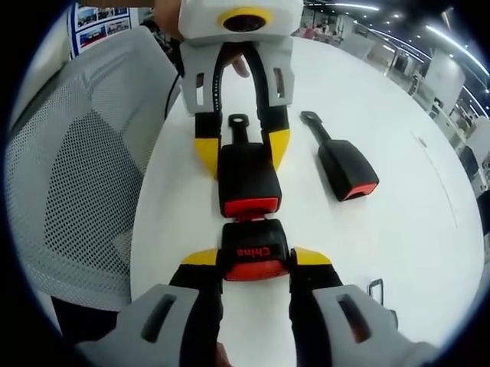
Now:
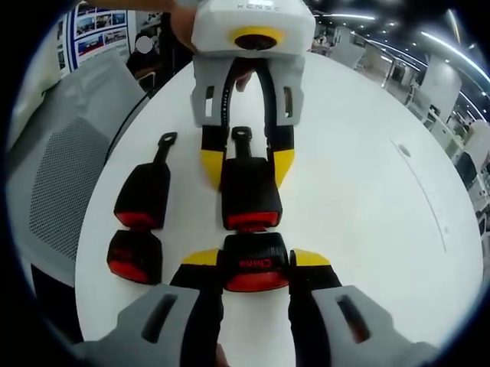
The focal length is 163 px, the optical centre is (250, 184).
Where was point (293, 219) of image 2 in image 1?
[369, 196]
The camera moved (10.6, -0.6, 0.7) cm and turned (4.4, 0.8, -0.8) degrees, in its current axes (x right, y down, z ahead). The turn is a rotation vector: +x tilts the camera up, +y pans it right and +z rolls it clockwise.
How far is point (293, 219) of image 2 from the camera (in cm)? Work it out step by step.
In image 1: (369, 196)
Lens distortion: too large to triangulate
Depth by eye ≈ 16.0 cm
